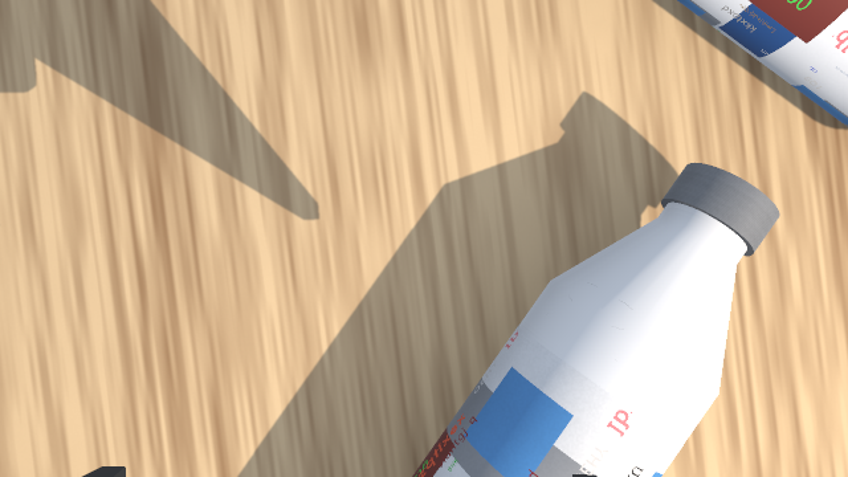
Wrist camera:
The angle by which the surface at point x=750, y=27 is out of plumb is 8°.
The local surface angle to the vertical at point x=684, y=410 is 60°.
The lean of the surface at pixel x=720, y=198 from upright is 64°.
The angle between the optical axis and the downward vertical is 2°.
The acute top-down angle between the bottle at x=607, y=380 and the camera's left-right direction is 55°.
